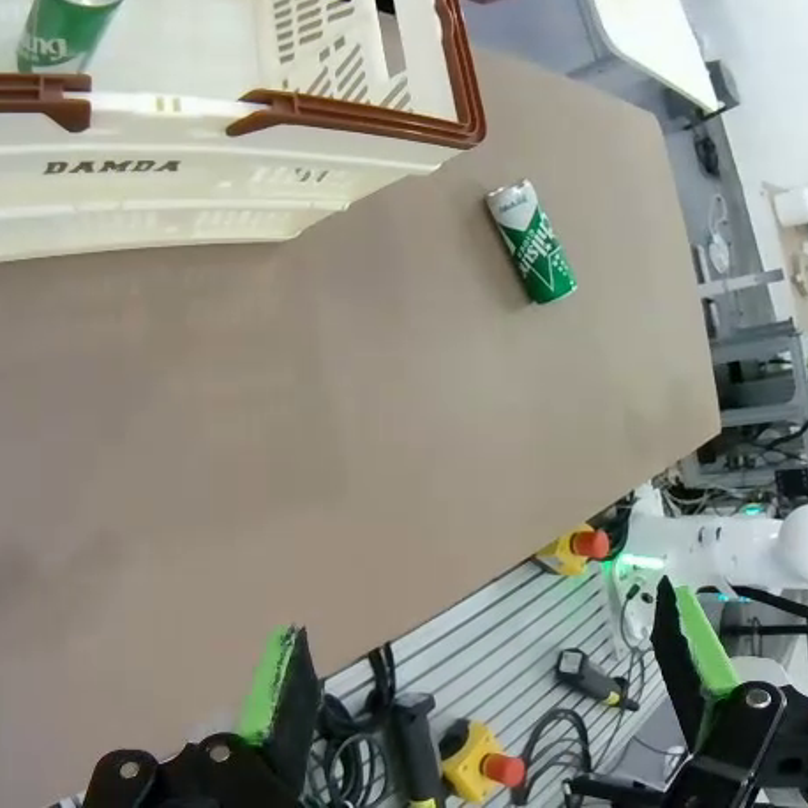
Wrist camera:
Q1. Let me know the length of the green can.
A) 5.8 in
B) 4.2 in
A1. A

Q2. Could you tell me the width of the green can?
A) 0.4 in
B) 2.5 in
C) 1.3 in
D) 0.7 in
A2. B

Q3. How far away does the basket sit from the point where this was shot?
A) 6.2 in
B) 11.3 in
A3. B

